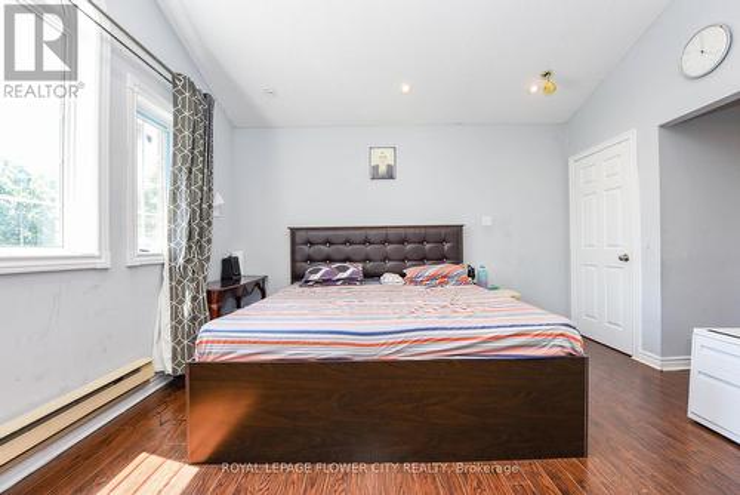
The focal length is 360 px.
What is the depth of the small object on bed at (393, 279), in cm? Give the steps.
Opposite edges: (379, 279), (404, 279)
Physical span: about 23.5 cm
Span in the image = 404 - 379 = 25 px
Depth = focal length * physical span / span in the image = 360 * 23.5 / 25 = 338.4 cm
